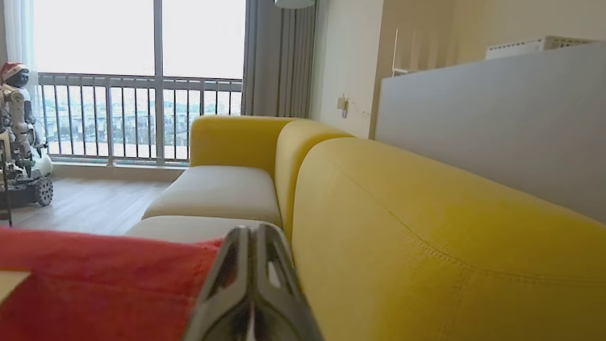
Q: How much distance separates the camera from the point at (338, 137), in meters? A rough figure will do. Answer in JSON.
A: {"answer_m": 1.50}
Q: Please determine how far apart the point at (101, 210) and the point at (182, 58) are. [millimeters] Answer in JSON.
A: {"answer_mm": 1481}
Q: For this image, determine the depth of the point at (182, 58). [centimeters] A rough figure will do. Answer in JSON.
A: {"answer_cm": 328}
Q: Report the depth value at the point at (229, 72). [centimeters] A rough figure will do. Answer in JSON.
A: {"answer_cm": 332}
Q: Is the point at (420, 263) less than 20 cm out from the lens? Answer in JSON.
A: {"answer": false}
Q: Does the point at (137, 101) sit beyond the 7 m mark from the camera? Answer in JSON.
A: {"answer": false}
